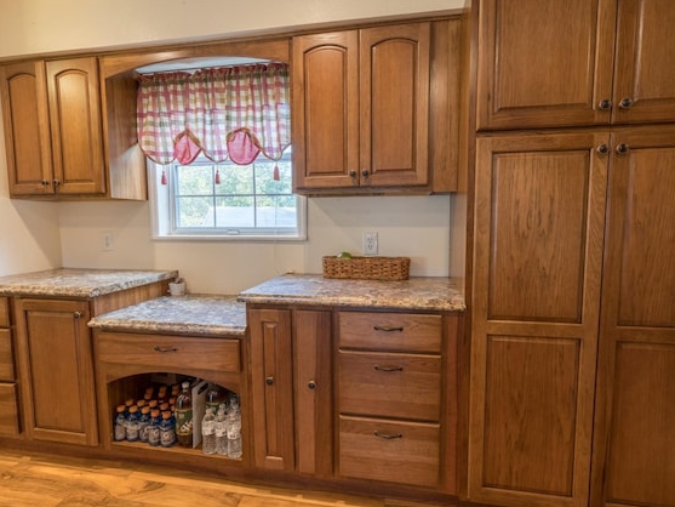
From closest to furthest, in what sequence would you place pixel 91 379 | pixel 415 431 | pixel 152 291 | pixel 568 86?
pixel 568 86 < pixel 415 431 < pixel 91 379 < pixel 152 291

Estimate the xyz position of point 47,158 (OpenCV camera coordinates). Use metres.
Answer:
(-1.63, -0.54, 2.21)

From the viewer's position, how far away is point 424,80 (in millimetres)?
1751

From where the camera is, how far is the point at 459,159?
1743mm

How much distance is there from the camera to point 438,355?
156 cm

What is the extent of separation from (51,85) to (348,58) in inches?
65.6

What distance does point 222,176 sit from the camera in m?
2.48

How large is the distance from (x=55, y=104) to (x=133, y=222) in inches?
29.8

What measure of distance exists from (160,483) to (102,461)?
415 millimetres

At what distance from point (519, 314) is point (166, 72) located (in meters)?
2.25

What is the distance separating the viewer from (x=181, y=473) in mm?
1957

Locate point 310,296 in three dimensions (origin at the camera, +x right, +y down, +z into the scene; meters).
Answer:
(-0.11, 0.18, 1.65)

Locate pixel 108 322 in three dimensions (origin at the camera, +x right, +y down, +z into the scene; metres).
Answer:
(-1.09, 0.33, 1.87)

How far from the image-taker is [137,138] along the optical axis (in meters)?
2.35

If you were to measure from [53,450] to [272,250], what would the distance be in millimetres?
1572

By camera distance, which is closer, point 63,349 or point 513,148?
point 513,148

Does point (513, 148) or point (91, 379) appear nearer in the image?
point (513, 148)

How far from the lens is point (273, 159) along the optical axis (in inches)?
85.0

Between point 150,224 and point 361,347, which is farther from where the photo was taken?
point 150,224

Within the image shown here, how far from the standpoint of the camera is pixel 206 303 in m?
2.20

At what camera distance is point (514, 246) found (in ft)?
4.71

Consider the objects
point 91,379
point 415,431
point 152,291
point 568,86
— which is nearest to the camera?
point 568,86

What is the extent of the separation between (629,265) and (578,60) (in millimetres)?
736
